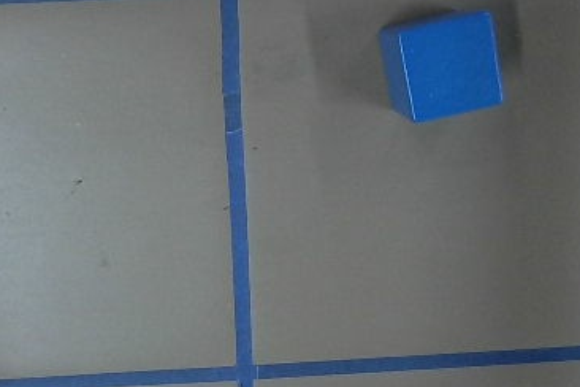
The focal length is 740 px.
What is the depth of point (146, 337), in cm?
46.1
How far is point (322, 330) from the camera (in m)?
0.465
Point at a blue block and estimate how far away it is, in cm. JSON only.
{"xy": [441, 64], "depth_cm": 38.0}
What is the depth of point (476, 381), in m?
0.477
